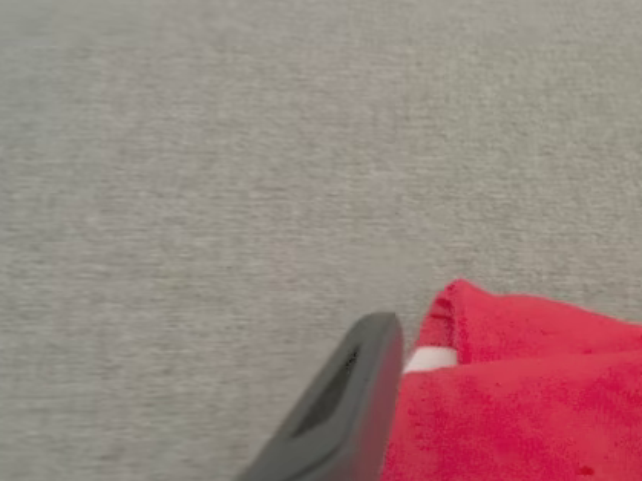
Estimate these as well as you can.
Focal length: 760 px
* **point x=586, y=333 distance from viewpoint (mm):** 171
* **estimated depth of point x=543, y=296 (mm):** 197
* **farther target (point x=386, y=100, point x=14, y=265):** point x=386, y=100
